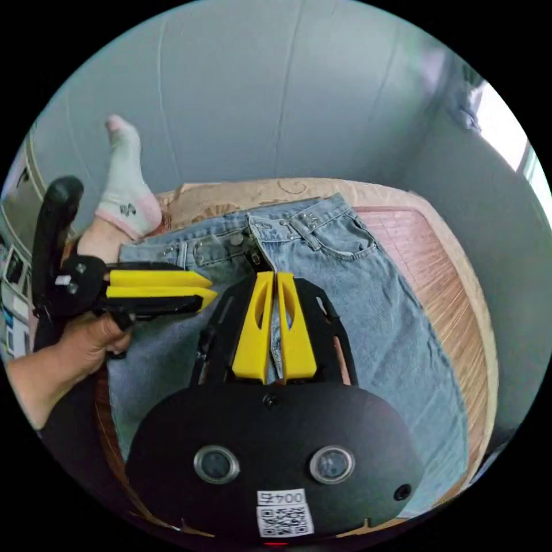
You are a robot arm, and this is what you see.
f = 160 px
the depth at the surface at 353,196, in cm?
39.9 centimeters
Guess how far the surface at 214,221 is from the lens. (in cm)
28.2 centimeters
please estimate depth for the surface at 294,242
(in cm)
26.3 centimeters
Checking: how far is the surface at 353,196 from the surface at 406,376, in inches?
18.1 inches
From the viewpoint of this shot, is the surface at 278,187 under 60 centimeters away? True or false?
True
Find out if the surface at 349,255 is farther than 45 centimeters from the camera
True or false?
False
